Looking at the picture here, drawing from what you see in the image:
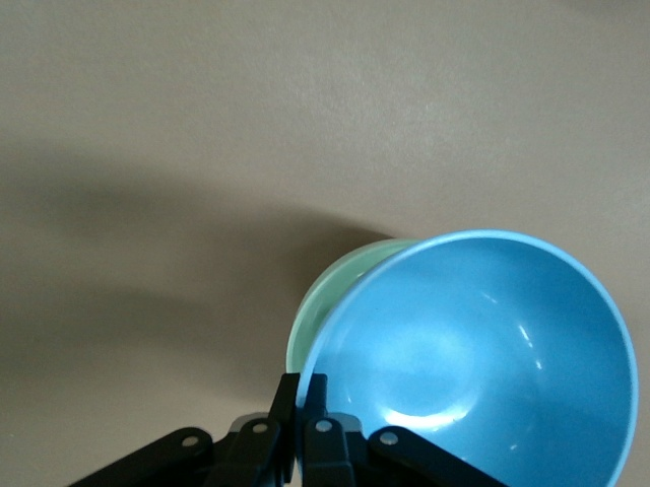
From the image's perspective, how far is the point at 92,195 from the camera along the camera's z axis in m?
0.219

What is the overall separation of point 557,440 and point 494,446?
0.025 metres

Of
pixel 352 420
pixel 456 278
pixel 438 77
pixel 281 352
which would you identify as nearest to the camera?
pixel 352 420

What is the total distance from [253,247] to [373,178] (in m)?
0.086

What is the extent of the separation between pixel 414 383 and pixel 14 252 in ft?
0.745

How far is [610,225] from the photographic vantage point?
288 millimetres

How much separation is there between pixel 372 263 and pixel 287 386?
0.065m

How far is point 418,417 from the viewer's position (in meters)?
0.176

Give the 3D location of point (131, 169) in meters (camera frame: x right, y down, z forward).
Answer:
(-0.110, -0.044, 0.220)

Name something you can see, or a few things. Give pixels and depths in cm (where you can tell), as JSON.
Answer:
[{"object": "blue bowl", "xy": [478, 344], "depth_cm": 17.2}, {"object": "green bowl", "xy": [316, 316]}]

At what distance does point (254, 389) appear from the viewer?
27.0 centimetres

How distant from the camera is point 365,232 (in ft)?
0.835

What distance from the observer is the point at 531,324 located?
162 millimetres

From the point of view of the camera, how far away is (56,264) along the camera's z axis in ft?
0.740

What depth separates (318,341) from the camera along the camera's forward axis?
0.131 meters

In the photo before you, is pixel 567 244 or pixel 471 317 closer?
pixel 471 317

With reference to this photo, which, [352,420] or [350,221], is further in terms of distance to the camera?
[350,221]

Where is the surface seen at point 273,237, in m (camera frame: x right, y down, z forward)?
(-0.034, -0.006, 0.245)
